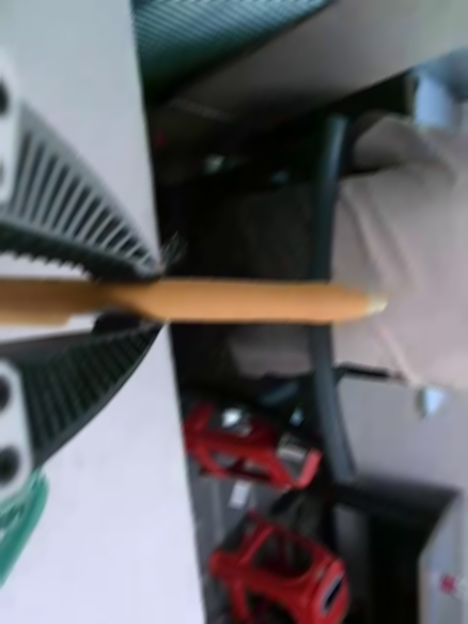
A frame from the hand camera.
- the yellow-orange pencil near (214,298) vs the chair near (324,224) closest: yellow-orange pencil
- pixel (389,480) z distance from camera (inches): 85.0
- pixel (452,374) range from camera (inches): 26.8
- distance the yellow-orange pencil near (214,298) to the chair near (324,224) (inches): 18.8
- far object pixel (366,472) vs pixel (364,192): pixel (366,472)
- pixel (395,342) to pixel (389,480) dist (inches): 68.6
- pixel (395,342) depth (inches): 26.9
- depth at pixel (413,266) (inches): 25.0
